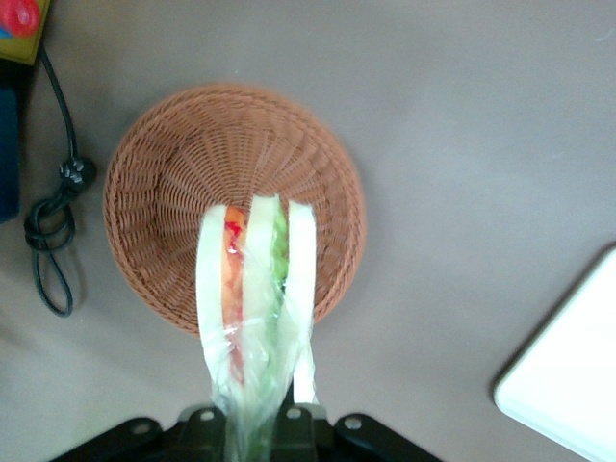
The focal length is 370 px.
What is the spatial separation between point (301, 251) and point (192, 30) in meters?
0.378

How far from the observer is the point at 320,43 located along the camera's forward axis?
405 mm

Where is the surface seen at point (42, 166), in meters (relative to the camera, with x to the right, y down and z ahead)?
(-0.340, -0.089, 0.471)

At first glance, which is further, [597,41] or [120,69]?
[120,69]

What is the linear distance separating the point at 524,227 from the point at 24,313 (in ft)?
2.219

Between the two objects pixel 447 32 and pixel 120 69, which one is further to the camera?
pixel 120 69

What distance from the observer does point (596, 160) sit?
1.333 feet

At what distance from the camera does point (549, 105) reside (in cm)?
39.8

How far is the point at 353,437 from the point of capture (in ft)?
0.330

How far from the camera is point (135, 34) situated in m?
0.421

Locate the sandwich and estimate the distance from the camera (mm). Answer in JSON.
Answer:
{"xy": [255, 289], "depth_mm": 134}

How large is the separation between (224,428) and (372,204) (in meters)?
0.361

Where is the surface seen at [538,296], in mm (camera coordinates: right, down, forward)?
(277, 74, 451)

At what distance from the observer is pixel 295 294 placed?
137 millimetres

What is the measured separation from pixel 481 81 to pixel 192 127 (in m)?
0.321

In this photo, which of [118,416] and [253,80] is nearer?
[253,80]

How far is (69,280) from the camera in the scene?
511 mm

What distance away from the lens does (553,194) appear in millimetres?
420
